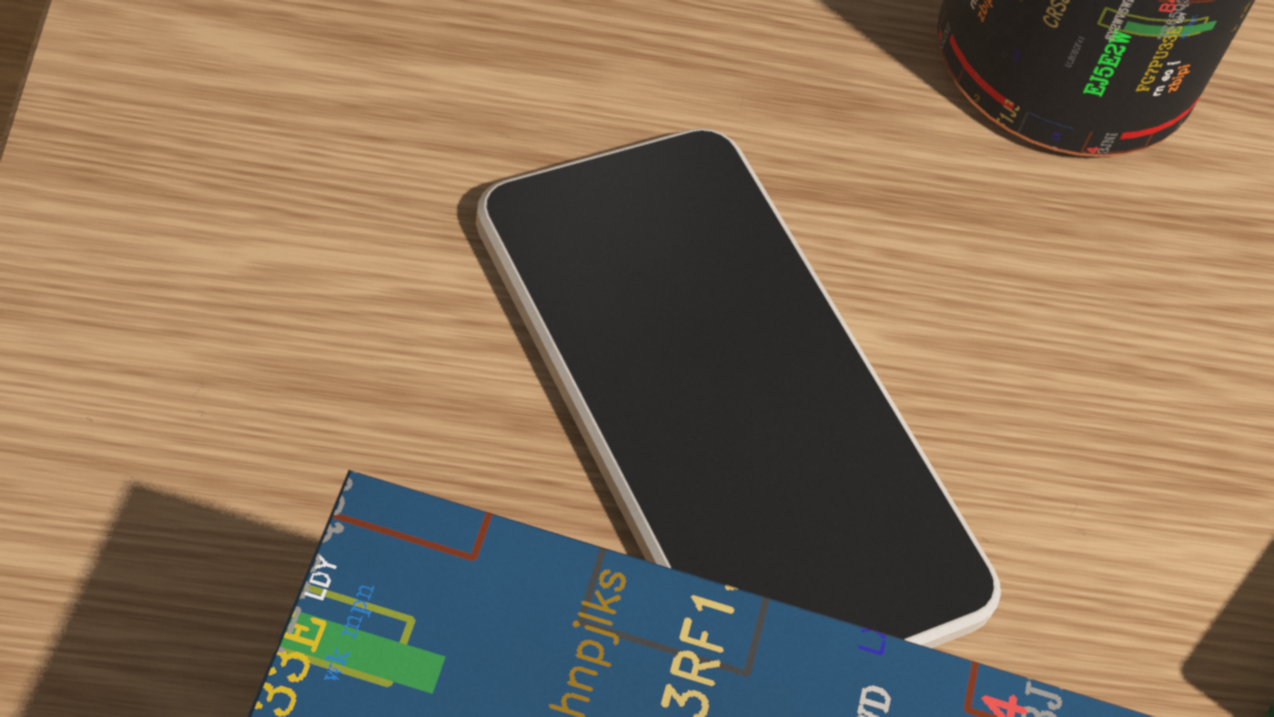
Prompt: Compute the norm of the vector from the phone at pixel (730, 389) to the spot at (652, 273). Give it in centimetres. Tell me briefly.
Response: Close to 3.6 centimetres.

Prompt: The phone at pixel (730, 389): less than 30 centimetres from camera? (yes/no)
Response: no

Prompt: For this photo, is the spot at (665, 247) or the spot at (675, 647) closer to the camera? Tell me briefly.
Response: The spot at (675, 647), by the look of it.

